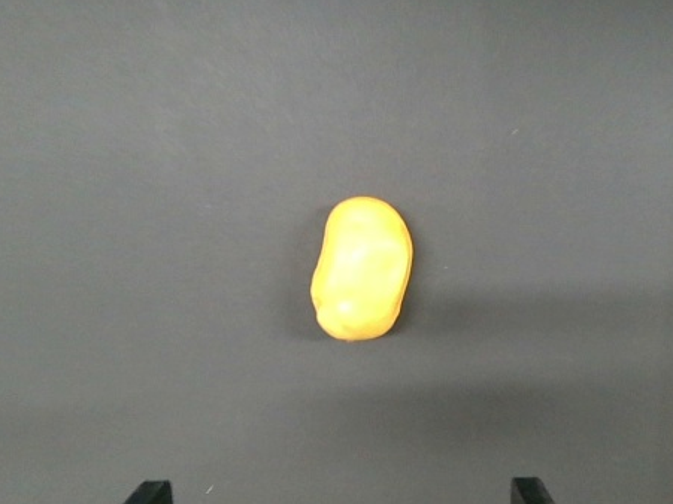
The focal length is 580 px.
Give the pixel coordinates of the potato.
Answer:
(364, 270)

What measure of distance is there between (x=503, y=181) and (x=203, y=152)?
0.662ft

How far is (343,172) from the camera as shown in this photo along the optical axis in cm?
39.5

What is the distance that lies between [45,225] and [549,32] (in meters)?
0.359

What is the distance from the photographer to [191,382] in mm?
414

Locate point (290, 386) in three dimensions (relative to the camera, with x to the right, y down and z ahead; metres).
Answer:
(-0.033, 0.097, 0.412)

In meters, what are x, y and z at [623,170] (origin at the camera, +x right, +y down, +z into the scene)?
(0.196, -0.056, 0.387)

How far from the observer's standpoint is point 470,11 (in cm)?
38.0

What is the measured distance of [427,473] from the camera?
16.37 inches

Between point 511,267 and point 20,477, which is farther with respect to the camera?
point 20,477

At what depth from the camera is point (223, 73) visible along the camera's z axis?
390 mm

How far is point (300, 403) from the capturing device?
0.414 meters

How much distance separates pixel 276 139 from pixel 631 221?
25.0 centimetres

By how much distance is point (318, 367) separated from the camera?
1.346 ft

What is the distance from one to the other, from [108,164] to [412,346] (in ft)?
0.786

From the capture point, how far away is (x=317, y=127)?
392mm

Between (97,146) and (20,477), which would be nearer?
(97,146)
